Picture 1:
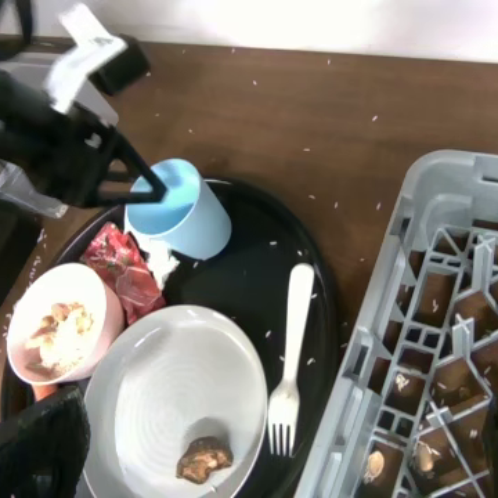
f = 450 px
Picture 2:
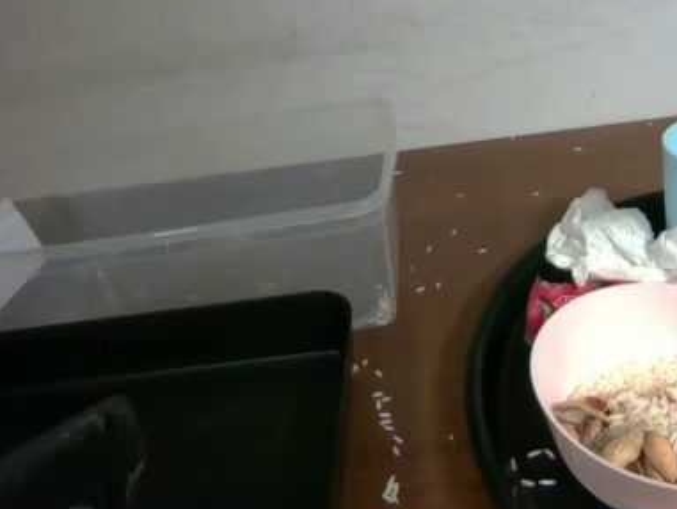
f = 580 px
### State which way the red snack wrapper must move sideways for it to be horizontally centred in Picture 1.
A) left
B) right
B) right

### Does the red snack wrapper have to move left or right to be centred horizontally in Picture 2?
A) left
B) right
A) left

